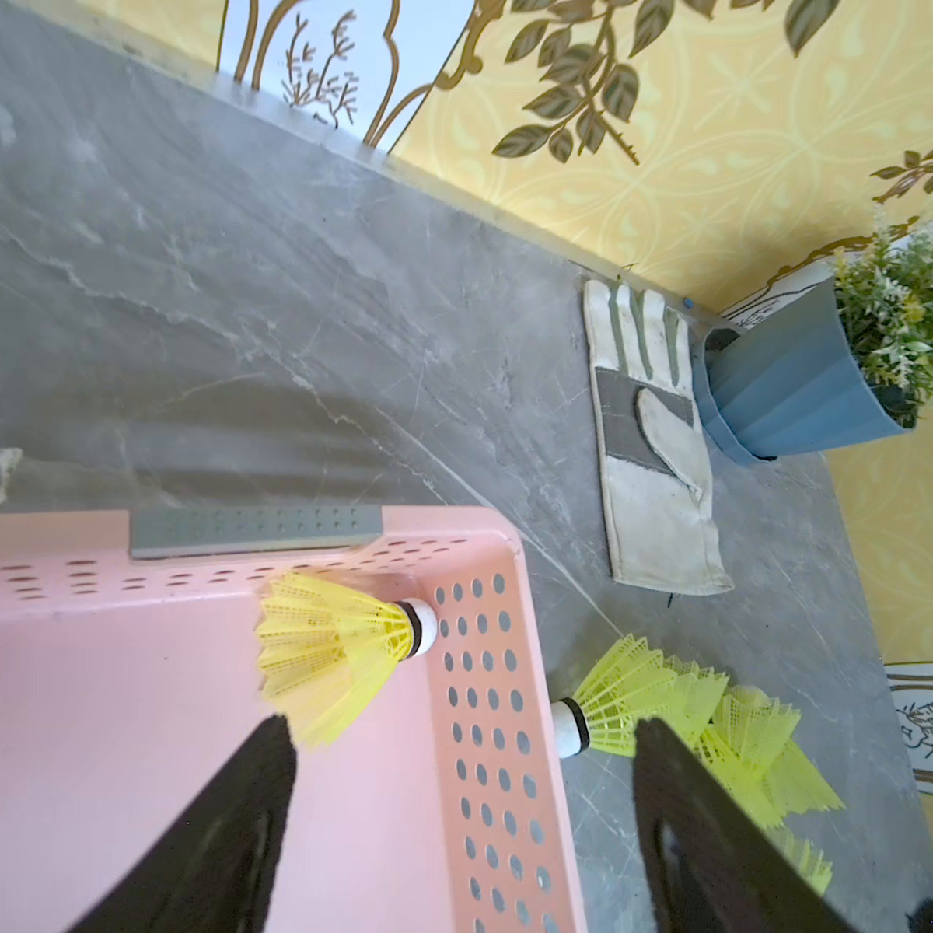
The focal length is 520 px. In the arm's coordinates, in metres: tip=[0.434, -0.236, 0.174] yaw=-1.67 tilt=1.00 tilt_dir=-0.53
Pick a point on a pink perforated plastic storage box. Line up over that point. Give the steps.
Pink perforated plastic storage box: at (7, 682)
Where the gripper would land: (243, 712)
Offset right in the picture ≈ -0.081 m
Offset up in the picture ≈ 0.010 m
Picture right, in the arm's axes = (cos(yaw), sin(yaw)) = (cos(-1.67), sin(-1.67)) = (-0.099, -0.995)
Picture up, in the arm's axes = (-sin(yaw), cos(yaw)) = (0.995, -0.099)
Move = offset right × picture right + offset up × picture up = -0.081 × (-0.099, -0.995) + 0.010 × (0.995, -0.099) = (0.018, 0.080) m
Target = tip + move = (0.434, -0.236) + (0.018, 0.080) = (0.452, -0.156) m
Distance to move = √(0.018² + 0.080²) = 0.082 m
Lined up before moving (within 0.02 m)? 0.082 ≥ 0.02, so no
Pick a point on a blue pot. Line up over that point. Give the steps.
Blue pot: at (784, 396)
Where the gripper would land: (243, 712)
Offset right in the picture ≈ 0.384 m
Offset up in the picture ≈ 0.219 m
Picture right, in the arm's axes = (cos(yaw), sin(yaw)) = (cos(-1.67), sin(-1.67)) = (-0.099, -0.995)
Picture up, in the arm's axes = (-sin(yaw), cos(yaw)) = (0.995, -0.099)
Move = offset right × picture right + offset up × picture up = 0.384 × (-0.099, -0.995) + 0.219 × (0.995, -0.099) = (0.180, -0.404) m
Target = tip + move = (0.434, -0.236) + (0.180, -0.404) = (0.614, -0.640) m
Distance to move = √(0.180² + (-0.404)²) = 0.442 m
Lined up before moving (within 0.02 m)? 0.442 ≥ 0.02, so no
